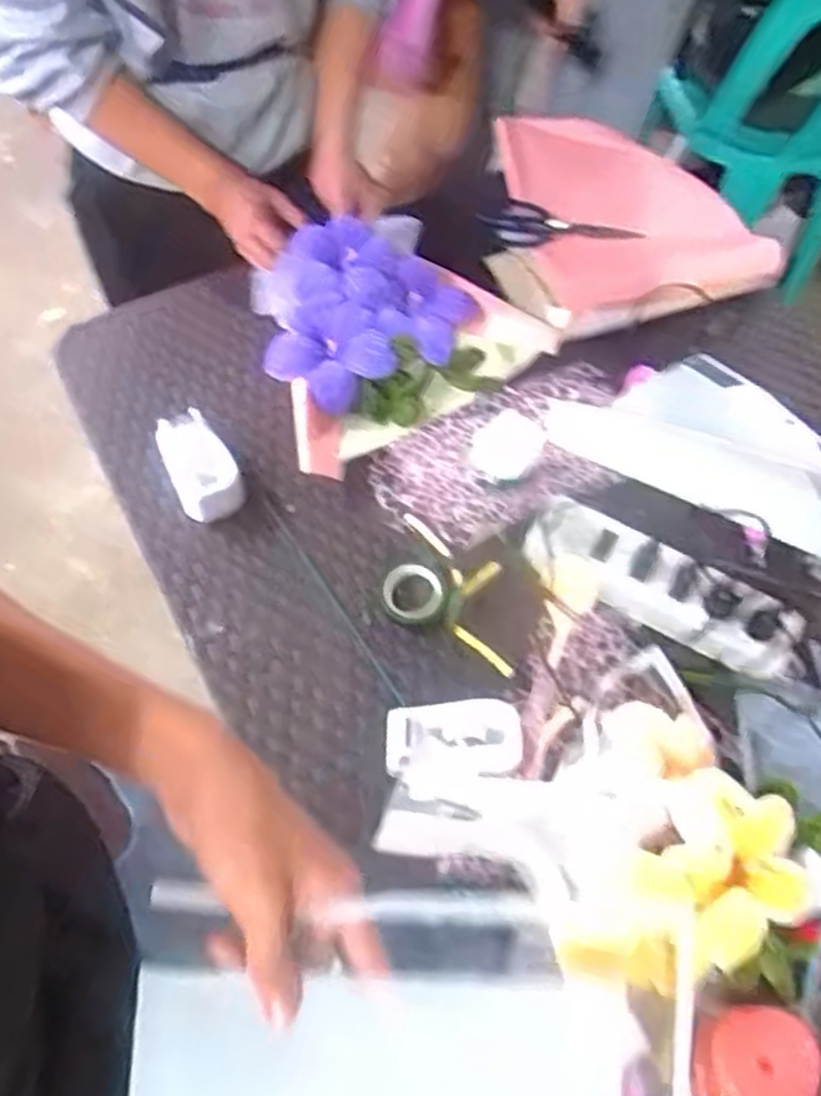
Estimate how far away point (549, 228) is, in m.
1.076
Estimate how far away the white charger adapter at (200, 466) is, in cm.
81.2
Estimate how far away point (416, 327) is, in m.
0.838
